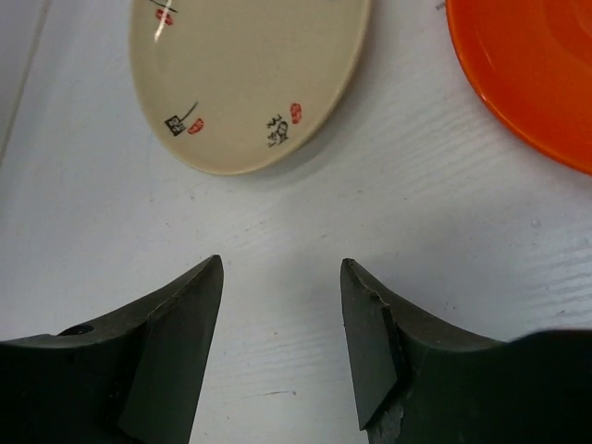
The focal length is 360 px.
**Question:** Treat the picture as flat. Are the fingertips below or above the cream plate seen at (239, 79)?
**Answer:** below

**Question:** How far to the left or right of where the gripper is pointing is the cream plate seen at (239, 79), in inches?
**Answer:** 1.0 inches to the left

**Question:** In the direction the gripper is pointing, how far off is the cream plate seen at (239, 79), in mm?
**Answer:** approximately 104 millimetres

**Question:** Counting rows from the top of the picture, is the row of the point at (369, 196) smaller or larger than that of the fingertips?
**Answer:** smaller

